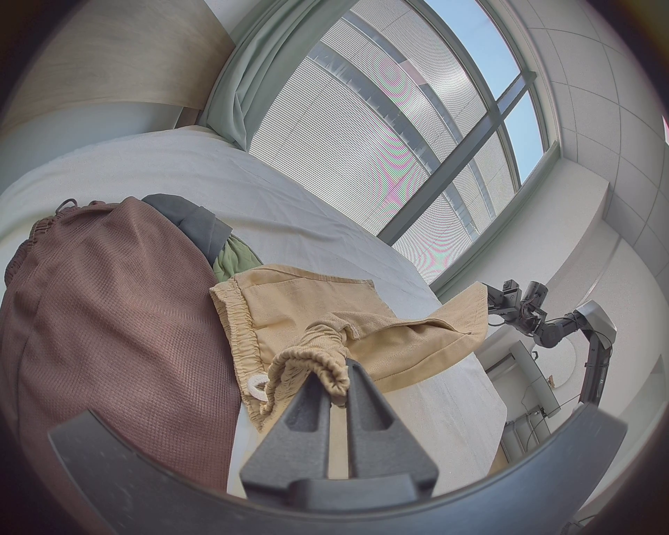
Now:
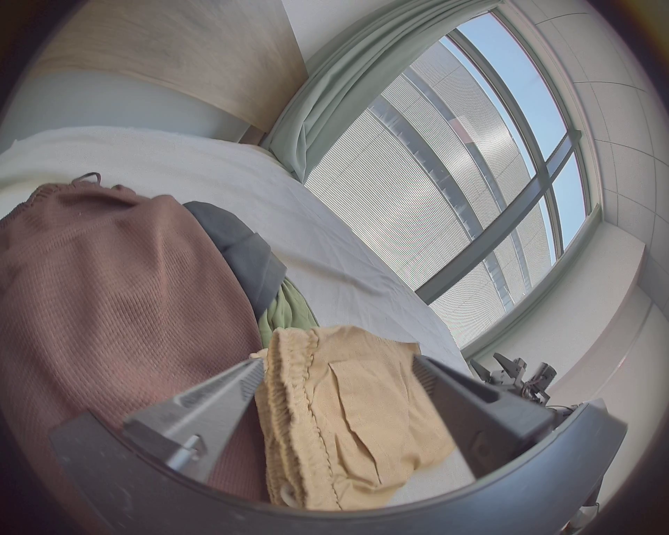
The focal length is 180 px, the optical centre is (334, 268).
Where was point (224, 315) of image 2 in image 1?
[186, 264]
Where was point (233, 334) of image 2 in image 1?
[195, 275]
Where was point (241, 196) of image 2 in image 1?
[186, 180]
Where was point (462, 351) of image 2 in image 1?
[432, 285]
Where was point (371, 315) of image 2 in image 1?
[320, 257]
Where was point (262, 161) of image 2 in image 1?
[201, 139]
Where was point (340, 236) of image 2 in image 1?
[289, 194]
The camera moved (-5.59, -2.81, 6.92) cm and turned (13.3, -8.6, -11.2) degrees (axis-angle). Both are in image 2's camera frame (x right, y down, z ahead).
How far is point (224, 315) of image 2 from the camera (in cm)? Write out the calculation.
Match in image 1: (186, 264)
Lens distortion: too large to triangulate
Estimated depth ≈ 12.0 cm
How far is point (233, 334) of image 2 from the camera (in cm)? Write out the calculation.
Match in image 1: (195, 275)
Lens distortion: too large to triangulate
Estimated depth ≈ 12.1 cm
